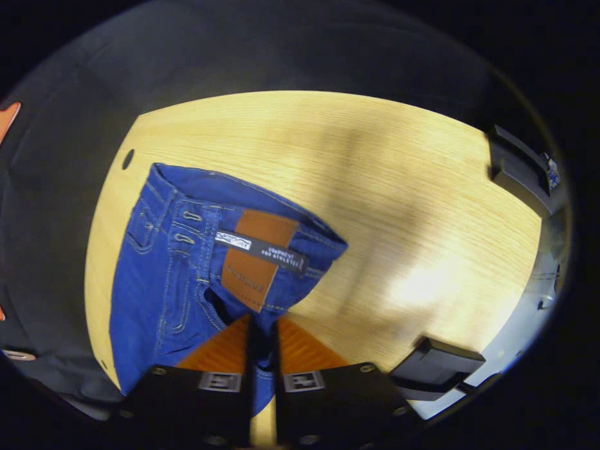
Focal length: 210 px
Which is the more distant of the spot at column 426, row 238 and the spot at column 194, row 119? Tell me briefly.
My answer is the spot at column 194, row 119.

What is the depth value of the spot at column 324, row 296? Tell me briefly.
About 5.2 in.

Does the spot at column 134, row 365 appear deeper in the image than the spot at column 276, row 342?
yes

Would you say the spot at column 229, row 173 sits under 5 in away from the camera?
no

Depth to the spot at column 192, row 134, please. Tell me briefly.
It's roughly 8.6 in from the lens.

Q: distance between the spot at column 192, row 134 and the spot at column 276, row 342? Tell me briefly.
10.8 in

